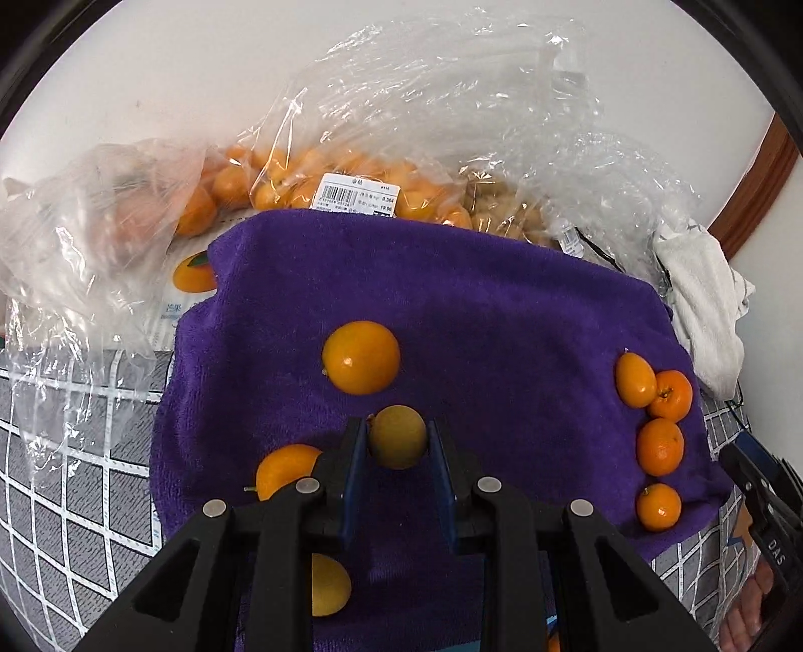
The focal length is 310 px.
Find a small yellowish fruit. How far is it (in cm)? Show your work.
Location: (398, 437)
Edges: (398, 405), (398, 470)
Span in the image = 470 - 405 = 65 px
Actual span ~ 2.7 cm
Distance = focal length * actual span / span in the image = 310 * 2.7 / 65 = 12.9 cm
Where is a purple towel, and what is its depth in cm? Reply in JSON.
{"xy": [501, 311], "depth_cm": 19.2}
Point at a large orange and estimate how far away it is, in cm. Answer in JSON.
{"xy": [361, 357], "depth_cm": 12.8}
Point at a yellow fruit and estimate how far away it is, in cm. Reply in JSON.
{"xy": [328, 584], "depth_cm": 8.6}
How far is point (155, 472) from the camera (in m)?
0.077
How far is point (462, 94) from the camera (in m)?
0.183
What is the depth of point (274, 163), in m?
0.185
